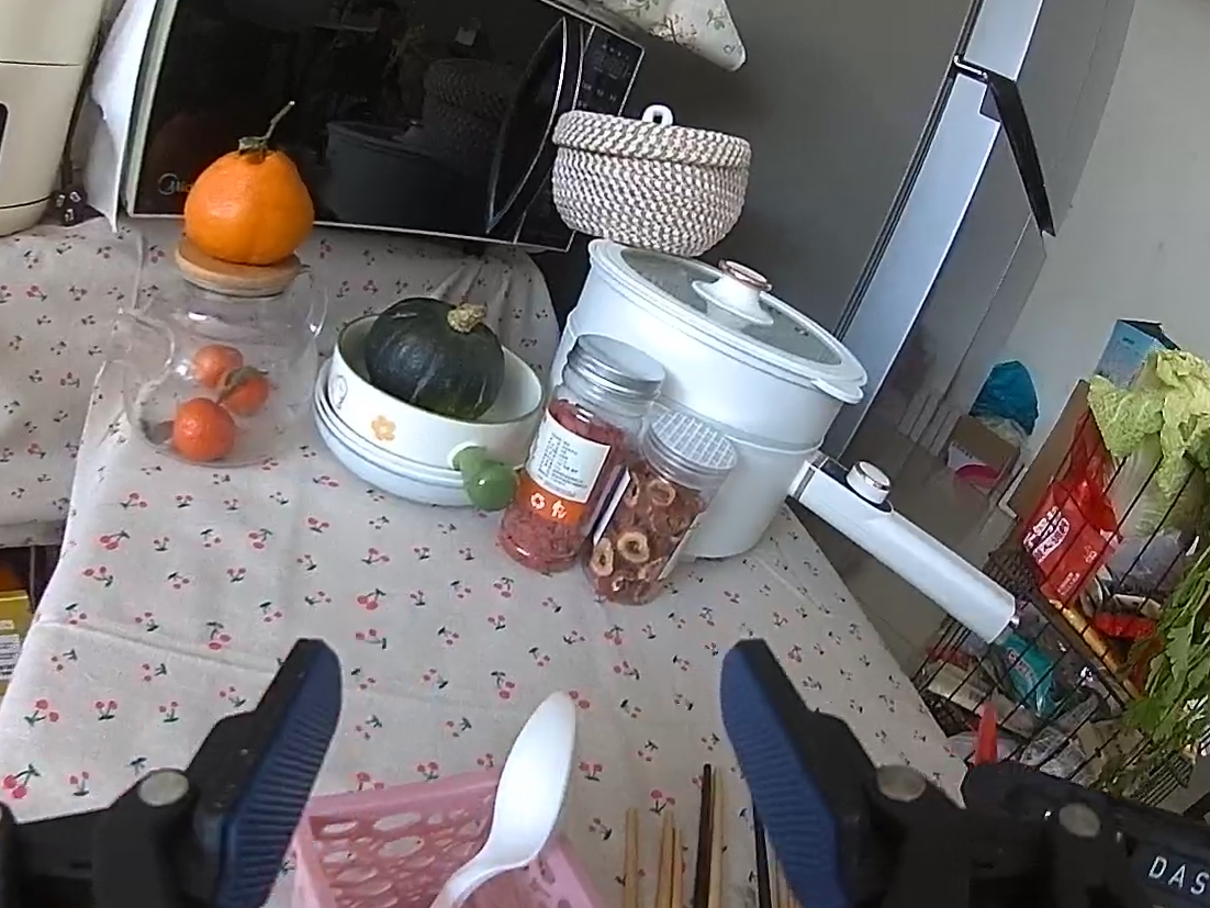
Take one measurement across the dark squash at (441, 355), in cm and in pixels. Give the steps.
True size ≈ 9.5 cm
Edges: (368, 337), (504, 371)
Size in the image = √((504 − 368)² + (371 − 337)²) = 140 px
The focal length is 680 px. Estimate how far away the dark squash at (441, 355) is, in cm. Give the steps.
Distance = focal length × true size ÷ size in the image = 680 × 9.5 ÷ 140 = 46.1 cm
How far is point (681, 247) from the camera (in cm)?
50.9
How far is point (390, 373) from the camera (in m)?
0.428
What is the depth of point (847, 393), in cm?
40.2
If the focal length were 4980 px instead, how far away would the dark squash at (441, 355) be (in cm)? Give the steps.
Distance = focal length × true size ÷ size in the image = 4980 × 9.5 ÷ 140 = 337.9 cm
